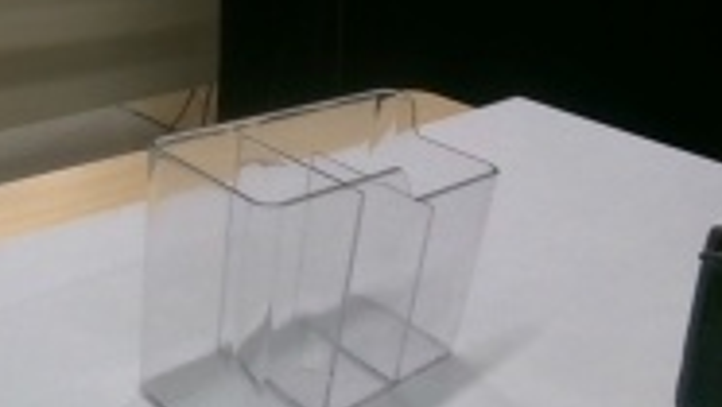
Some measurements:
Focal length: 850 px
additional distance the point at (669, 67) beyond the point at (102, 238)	890 mm.
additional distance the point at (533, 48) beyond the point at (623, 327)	1015 mm.
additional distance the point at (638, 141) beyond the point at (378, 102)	308 mm.
